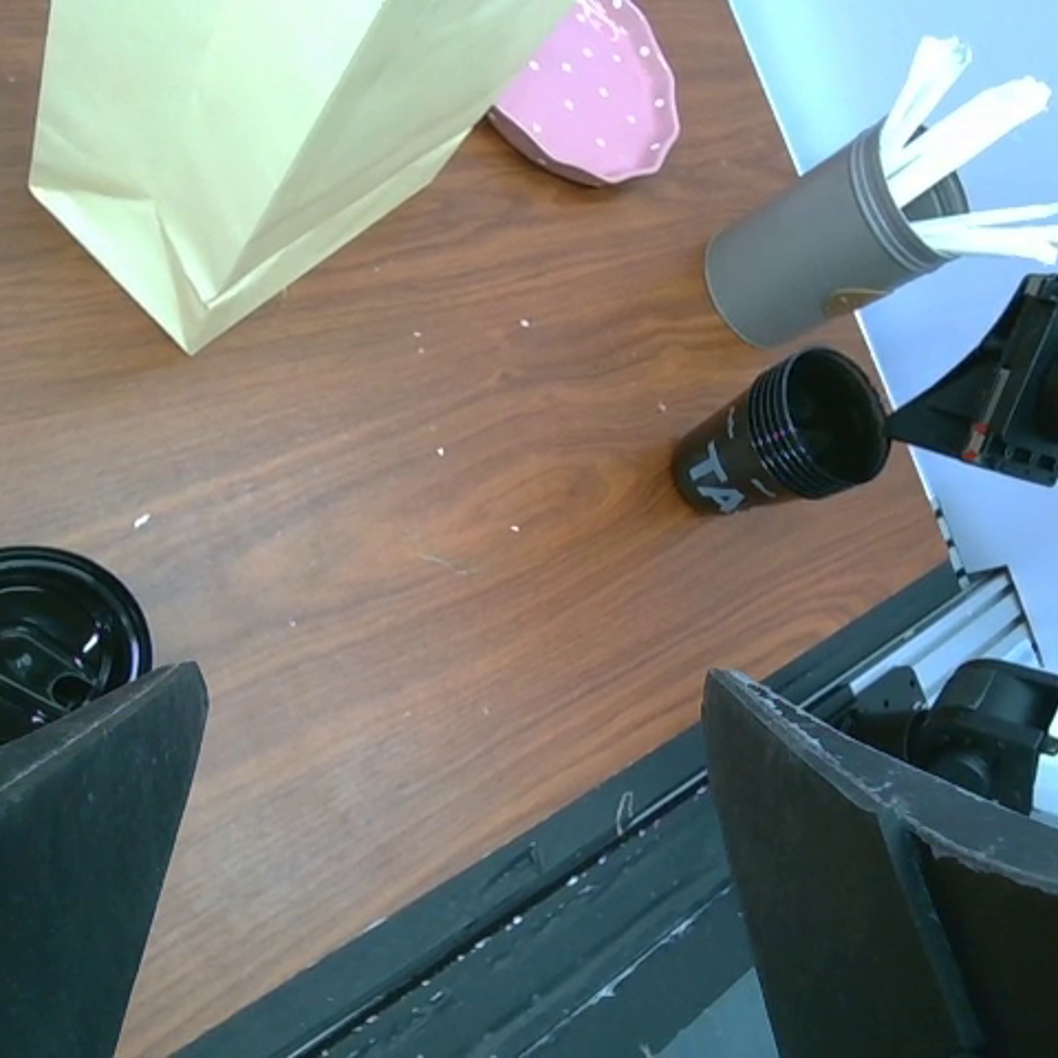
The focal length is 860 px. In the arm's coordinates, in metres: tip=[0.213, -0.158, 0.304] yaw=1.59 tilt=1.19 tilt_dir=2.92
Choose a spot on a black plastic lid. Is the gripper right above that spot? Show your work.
Black plastic lid: pixel (20, 633)
Spot straight below the gripper: (151, 743)
Offset right in the picture: about -0.060 m
Offset up in the picture: about 0.039 m
Picture right, in the arm's axes = (cos(yaw), sin(yaw)) = (cos(1.59), sin(1.59)) = (-0.019, 1.000)
Picture up, in the arm's axes = (-sin(yaw), cos(yaw)) = (-1.000, -0.019)
Move = offset right * picture right + offset up * picture up = -0.060 * (-0.019, 1.000) + 0.039 * (-1.000, -0.019) = (-0.038, -0.061) m
New position = tip + move = (0.213, -0.158) + (-0.038, -0.061) = (0.175, -0.219) m
Distance to move = sqrt((-0.038)^2 + (-0.061)^2) = 0.072 m
Lined up (within 0.02 m)? 0.072 >= 0.02, so no
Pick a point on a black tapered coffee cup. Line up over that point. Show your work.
Black tapered coffee cup: pixel (803, 435)
Spot straight below the gripper: (151, 743)
Offset right in the picture: about 0.342 m
Offset up in the picture: about 0.186 m
Picture right, in the arm's axes = (cos(yaw), sin(yaw)) = (cos(1.59), sin(1.59)) = (-0.019, 1.000)
Picture up, in the arm's axes = (-sin(yaw), cos(yaw)) = (-1.000, -0.019)
Move = offset right * picture right + offset up * picture up = 0.342 * (-0.019, 1.000) + 0.186 * (-1.000, -0.019) = (-0.192, 0.338) m
New position = tip + move = (0.213, -0.158) + (-0.192, 0.338) = (0.021, 0.180) m
Distance to move = sqrt((-0.192)^2 + 0.338^2) = 0.389 m
Lined up to begin with (within 0.02 m)? 0.389 >= 0.02, so no
